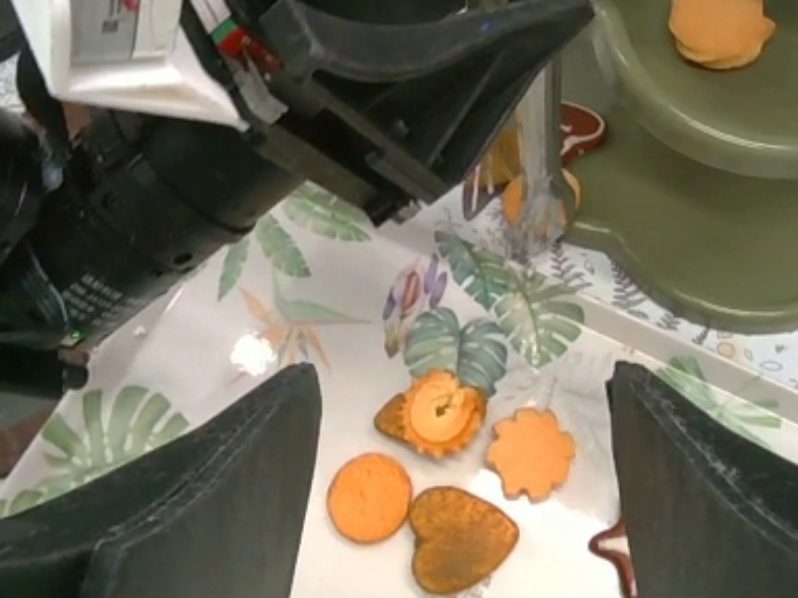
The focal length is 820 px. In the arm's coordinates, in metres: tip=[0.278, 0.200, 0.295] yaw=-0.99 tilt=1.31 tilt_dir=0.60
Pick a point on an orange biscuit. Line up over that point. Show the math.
Orange biscuit: pixel (370, 491)
Where the gripper would land: (520, 554)
Offset right in the picture ~ -0.073 m
Offset up in the picture ~ 0.030 m
Picture right, in the arm's axes = (cos(yaw), sin(yaw)) = (cos(-0.99), sin(-0.99)) = (0.549, -0.836)
Picture up, in the arm's axes = (-sin(yaw), cos(yaw)) = (0.836, 0.549)
Move = offset right * picture right + offset up * picture up = -0.073 * (0.549, -0.836) + 0.030 * (0.836, 0.549) = (-0.015, 0.077) m
New position = tip + move = (0.278, 0.200) + (-0.015, 0.077) = (0.263, 0.277) m
Length of the move = sqrt((-0.015)**2 + 0.077**2) = 0.078 m
Lined up before moving (within 0.02 m)? 0.078 >= 0.02, so no
